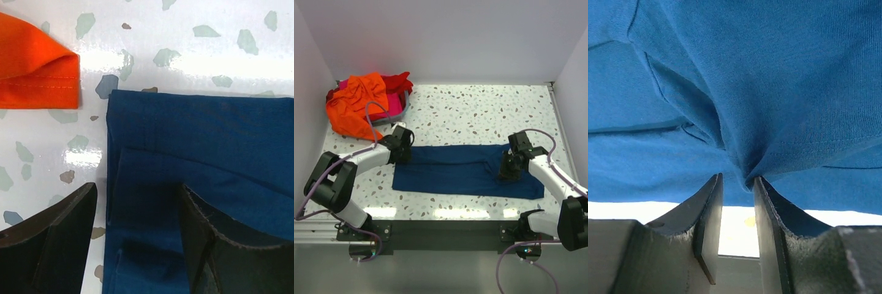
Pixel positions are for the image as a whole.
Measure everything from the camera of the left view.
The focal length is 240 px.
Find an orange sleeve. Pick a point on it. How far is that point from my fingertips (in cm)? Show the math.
Where the fingertips would meet: at (136, 188), depth ≈ 14.8 cm
Orange sleeve: at (10, 64), depth ≈ 11.5 cm
Ahead = object depth − fingertip depth = 11.5 − 14.8 = -3.3 cm
Right of the fingertips ≈ -5.9 cm
Down from the fingertips ≈ -6.6 cm
Distance = √(ahead² + right² + down²) = √((-3.3)² + (-5.9)² + (-6.6)²) = 9.4 cm
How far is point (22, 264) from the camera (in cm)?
6.0
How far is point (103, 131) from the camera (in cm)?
14.8
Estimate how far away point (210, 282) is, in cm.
7.5
